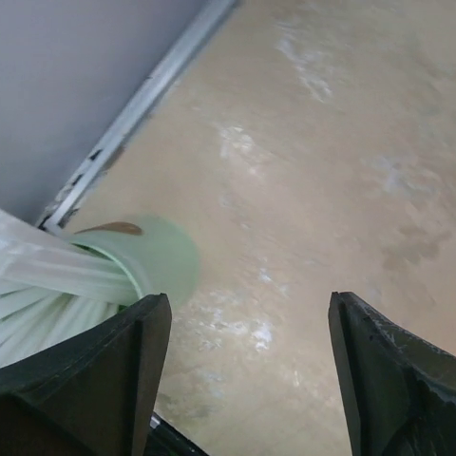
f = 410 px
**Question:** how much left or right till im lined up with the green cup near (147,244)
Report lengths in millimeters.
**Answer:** Looks like 92mm to the left.

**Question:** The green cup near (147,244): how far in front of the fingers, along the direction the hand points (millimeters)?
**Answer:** Something like 130mm.

